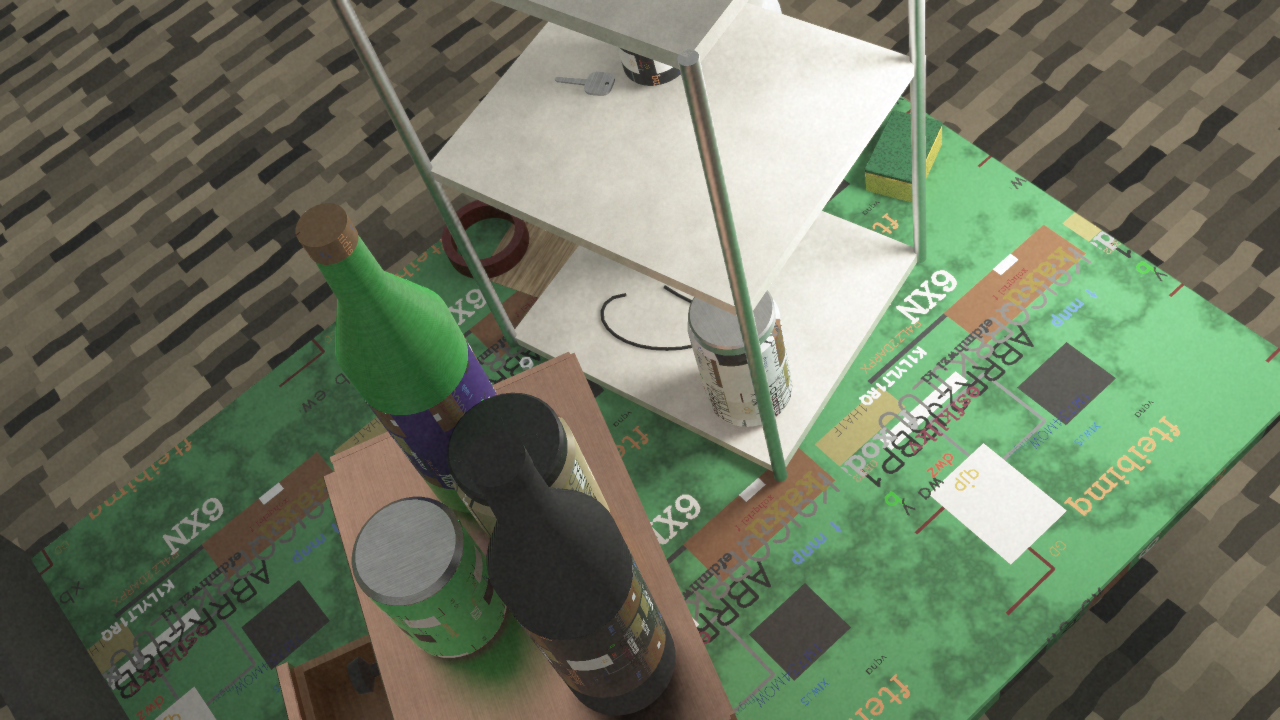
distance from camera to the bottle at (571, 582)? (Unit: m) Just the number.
0.70
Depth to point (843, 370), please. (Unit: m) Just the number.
1.35
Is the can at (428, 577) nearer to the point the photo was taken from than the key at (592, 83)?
yes
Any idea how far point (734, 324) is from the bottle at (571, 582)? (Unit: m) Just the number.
0.56
